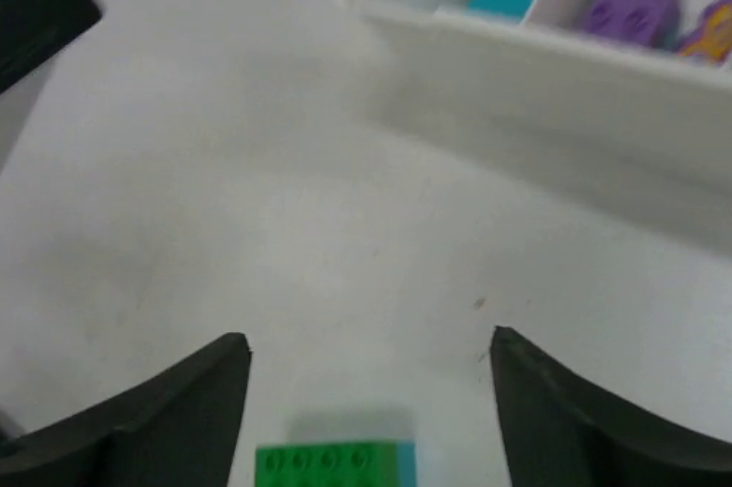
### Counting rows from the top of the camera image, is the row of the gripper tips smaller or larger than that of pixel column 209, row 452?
Smaller.

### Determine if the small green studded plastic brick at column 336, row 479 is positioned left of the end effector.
Yes.

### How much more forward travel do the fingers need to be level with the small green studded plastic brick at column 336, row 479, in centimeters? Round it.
Approx. 1 cm.

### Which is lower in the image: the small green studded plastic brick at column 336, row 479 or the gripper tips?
The small green studded plastic brick at column 336, row 479.

